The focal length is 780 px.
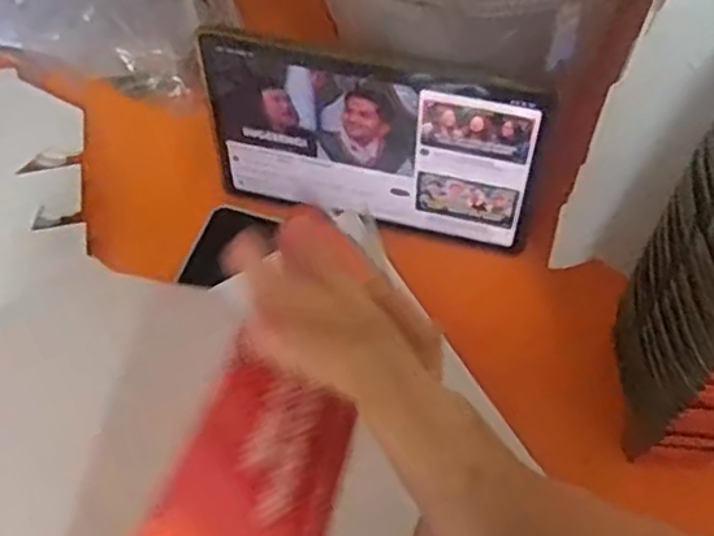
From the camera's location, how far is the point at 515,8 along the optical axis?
0.444m

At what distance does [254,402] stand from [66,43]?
0.516m

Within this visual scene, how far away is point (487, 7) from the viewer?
1.460 ft

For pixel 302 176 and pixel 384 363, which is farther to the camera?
pixel 302 176

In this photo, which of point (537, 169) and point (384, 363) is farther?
point (537, 169)

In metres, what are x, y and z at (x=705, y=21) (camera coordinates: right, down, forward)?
(0.161, -0.114, 0.350)

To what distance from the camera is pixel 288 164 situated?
24.08 inches

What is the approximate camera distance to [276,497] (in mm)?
252

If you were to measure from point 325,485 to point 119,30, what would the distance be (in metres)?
0.454

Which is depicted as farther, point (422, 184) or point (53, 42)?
point (53, 42)

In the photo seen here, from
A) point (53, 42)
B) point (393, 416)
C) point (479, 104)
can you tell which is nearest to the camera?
point (393, 416)

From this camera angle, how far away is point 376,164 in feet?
1.925

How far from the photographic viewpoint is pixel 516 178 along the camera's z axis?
0.559 meters

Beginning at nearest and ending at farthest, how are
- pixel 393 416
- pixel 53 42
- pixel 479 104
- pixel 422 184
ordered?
pixel 393 416
pixel 479 104
pixel 422 184
pixel 53 42

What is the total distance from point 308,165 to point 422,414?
0.389 meters

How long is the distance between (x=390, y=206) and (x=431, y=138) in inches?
3.18

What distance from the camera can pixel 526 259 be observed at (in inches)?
24.02

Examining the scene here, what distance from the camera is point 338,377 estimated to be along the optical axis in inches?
9.04

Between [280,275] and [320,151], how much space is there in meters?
0.341

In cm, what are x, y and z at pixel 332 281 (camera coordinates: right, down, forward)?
(-0.8, 0.4, 26.5)

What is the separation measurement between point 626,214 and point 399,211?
0.607 feet

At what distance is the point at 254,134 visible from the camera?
23.47 inches

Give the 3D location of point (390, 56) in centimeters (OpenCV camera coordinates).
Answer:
(2.3, -14.3, 51.7)
